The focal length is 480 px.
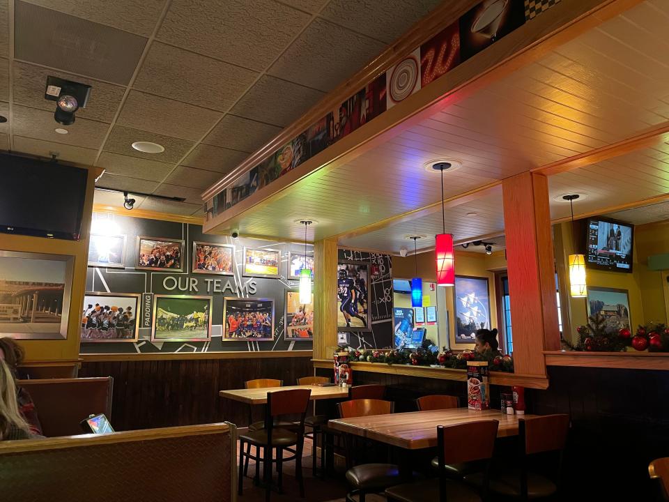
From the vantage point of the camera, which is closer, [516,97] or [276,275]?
[516,97]

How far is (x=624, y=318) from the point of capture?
707 cm

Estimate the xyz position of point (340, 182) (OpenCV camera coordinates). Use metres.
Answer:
(0.05, -0.59, 4.06)

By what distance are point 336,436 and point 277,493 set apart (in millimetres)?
1020

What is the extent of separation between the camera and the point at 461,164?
3676 millimetres

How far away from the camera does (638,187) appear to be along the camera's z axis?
4391 mm

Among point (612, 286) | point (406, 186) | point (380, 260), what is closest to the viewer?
point (406, 186)

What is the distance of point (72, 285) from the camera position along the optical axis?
4.92 metres

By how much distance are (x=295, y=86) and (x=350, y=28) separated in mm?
791

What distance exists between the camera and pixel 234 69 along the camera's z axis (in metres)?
3.32

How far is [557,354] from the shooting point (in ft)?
11.0

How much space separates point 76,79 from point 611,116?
364 cm

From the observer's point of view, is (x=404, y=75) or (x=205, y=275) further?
(x=205, y=275)

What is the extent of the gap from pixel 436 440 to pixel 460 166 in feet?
6.79

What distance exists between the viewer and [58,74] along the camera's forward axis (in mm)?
3428

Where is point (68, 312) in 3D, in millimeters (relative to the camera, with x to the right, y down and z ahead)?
(-2723, 632, 4867)

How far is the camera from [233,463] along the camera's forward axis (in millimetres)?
1843

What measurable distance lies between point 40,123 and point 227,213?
1928mm

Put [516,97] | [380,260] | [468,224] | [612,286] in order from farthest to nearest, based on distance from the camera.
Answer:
[380,260] → [612,286] → [468,224] → [516,97]

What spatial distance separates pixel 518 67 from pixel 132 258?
5.80 meters

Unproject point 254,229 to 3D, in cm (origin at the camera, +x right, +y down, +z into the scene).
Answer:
(-99, -27, 587)

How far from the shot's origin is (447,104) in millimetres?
2631

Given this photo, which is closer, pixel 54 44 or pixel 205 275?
pixel 54 44
